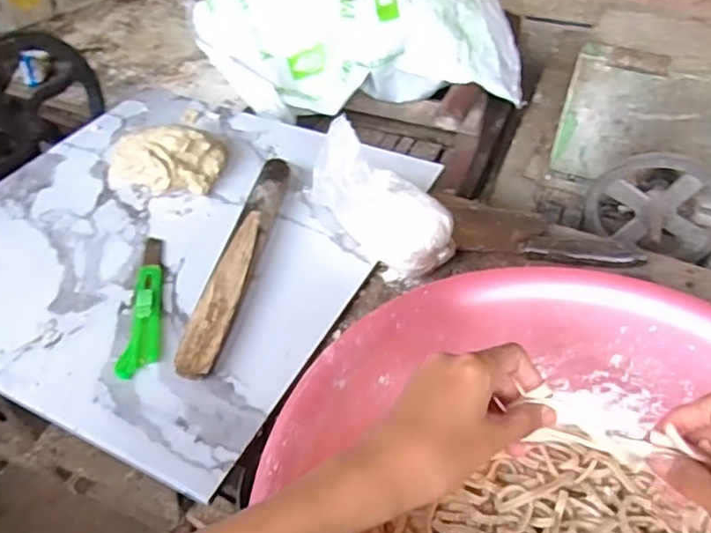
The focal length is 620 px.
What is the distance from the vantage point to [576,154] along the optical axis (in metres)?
1.03

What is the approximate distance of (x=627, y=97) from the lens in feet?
3.06

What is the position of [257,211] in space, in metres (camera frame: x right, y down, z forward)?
(-0.108, -0.060, 0.681)

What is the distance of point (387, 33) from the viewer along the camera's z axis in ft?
4.07

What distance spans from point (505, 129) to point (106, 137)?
0.98 metres

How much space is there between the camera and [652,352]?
494mm

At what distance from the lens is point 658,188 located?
94.1cm

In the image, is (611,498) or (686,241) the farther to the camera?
(686,241)

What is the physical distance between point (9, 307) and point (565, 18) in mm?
1562

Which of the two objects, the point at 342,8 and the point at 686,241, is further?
the point at 342,8

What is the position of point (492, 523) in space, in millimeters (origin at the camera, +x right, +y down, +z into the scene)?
(98, 185, 449)

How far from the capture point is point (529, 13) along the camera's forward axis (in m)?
1.68

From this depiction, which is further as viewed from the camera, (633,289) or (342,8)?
(342,8)

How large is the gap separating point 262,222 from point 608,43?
584 mm

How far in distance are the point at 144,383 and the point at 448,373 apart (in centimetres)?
33.5

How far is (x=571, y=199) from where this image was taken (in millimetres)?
1060

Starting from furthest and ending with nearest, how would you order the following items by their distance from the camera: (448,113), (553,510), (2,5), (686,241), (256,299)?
(2,5) → (448,113) → (686,241) → (256,299) → (553,510)

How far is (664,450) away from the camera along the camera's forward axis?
12.89 inches

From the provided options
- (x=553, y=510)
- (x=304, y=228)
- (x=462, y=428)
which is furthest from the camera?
(x=304, y=228)

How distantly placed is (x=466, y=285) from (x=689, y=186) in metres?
0.56

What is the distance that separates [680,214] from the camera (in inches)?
37.66

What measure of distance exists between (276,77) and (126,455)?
937mm

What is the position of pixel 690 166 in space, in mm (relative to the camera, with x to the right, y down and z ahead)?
(472, -142, 874)
